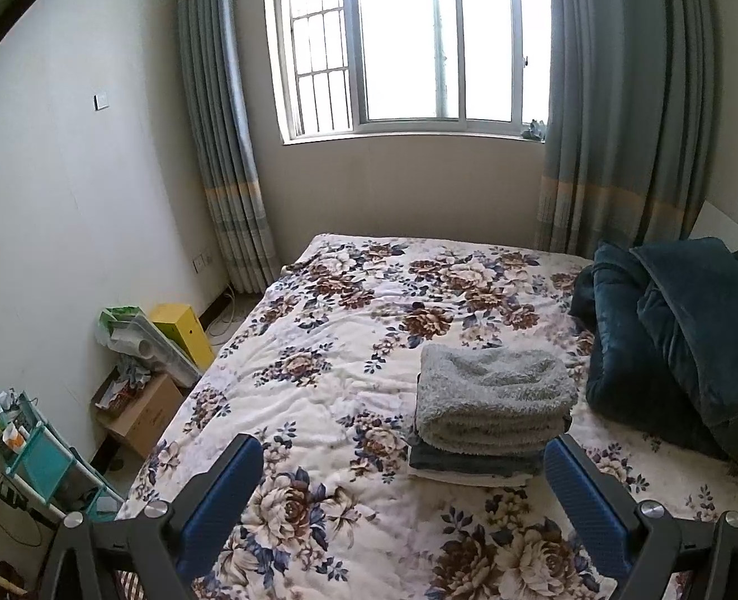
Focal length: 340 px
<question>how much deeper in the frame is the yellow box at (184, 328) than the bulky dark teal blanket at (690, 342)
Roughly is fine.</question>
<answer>About 102 centimeters.</answer>
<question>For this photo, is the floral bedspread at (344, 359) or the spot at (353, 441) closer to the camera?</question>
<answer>I'd say the spot at (353, 441).</answer>
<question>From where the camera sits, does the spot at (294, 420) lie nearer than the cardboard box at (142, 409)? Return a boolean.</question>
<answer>true</answer>
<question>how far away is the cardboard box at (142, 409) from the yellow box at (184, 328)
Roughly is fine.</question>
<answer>That's roughly 48 centimeters.</answer>
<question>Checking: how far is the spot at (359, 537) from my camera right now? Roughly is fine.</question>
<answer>I'd say 57 centimeters.</answer>
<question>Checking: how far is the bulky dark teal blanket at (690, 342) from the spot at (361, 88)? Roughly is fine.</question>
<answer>I get 176 centimeters.</answer>
